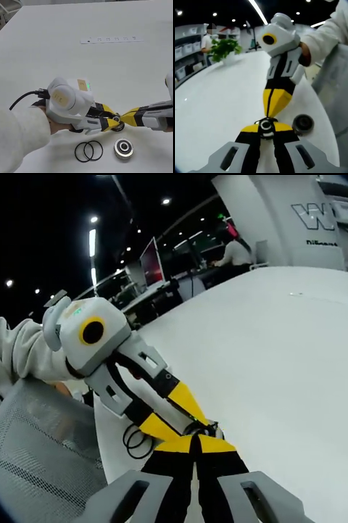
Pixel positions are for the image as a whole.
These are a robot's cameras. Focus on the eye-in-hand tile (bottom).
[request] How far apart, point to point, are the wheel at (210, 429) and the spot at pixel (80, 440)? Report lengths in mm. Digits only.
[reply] 282
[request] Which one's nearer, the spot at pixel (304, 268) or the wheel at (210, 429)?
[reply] wheel at (210, 429)
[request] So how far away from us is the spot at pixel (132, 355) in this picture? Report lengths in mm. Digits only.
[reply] 163
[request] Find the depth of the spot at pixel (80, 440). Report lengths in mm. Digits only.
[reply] 235
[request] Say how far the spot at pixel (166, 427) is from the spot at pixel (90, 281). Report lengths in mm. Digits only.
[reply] 4935
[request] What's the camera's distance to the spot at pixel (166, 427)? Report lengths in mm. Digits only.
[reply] 124
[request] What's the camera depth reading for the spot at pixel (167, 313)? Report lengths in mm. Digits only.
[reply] 639
